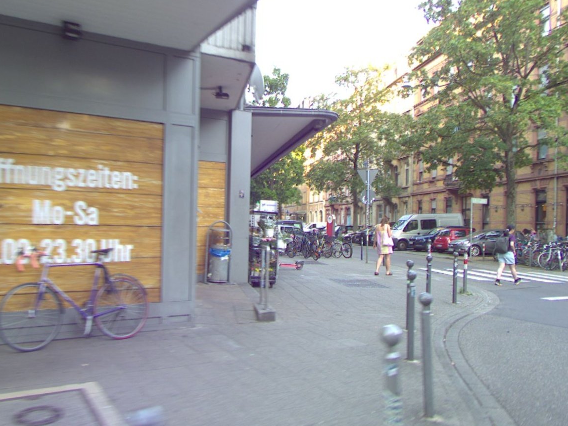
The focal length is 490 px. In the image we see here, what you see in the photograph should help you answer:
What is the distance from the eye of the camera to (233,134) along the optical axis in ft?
31.9

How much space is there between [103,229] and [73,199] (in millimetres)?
477

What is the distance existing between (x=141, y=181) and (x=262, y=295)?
3311 mm

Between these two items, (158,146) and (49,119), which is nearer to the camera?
(49,119)

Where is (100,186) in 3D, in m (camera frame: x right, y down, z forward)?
(-2.13, -0.30, 5.49)

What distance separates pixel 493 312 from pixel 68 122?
24.2 ft

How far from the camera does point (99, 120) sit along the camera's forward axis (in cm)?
546

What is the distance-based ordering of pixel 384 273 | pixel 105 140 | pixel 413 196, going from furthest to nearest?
pixel 413 196
pixel 384 273
pixel 105 140

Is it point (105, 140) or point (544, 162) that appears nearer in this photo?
point (105, 140)

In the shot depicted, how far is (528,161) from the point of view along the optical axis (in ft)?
98.8

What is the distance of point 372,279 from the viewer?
12.7m

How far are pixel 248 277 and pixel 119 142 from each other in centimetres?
498

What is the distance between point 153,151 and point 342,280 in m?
7.22

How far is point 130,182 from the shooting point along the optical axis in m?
5.69

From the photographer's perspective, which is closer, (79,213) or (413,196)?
(79,213)

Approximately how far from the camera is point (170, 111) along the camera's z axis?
19.5 feet

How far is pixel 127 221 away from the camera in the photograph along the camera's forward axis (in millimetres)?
5650

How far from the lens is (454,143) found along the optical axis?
26.5 metres

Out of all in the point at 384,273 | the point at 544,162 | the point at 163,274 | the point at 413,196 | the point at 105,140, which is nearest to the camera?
the point at 105,140

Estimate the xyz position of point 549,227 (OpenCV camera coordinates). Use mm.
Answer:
(12896, 729, 26413)

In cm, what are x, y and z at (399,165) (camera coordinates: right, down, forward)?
(1160, -473, 5311)

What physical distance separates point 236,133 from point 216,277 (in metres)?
2.78

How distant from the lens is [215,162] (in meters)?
9.69
